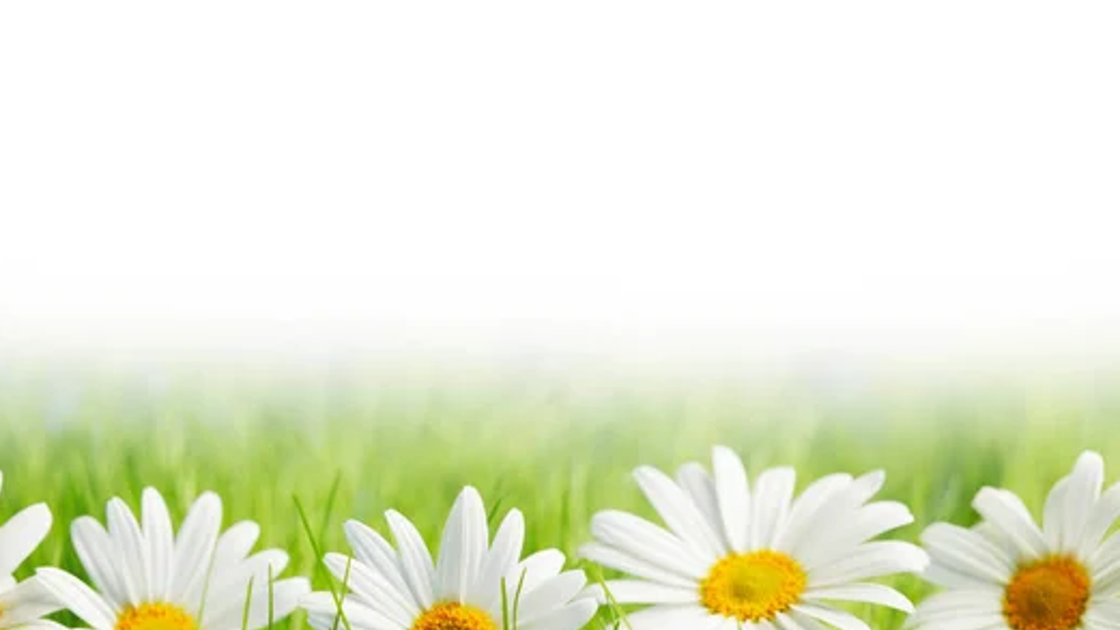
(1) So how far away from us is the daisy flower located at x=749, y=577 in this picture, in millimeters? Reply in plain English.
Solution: The daisy flower located at x=749, y=577 is at a depth of 375 millimetres.
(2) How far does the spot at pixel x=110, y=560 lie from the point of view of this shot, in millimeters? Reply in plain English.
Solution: The range from the camera to the spot at pixel x=110, y=560 is 374 millimetres.
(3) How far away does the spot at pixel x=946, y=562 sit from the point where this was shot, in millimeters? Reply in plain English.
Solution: The range from the camera to the spot at pixel x=946, y=562 is 391 millimetres.
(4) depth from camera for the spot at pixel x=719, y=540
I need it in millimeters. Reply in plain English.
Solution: The distance from the camera to the spot at pixel x=719, y=540 is 385 millimetres.
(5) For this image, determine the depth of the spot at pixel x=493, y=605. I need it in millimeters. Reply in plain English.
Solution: The depth at the spot at pixel x=493, y=605 is 364 millimetres.
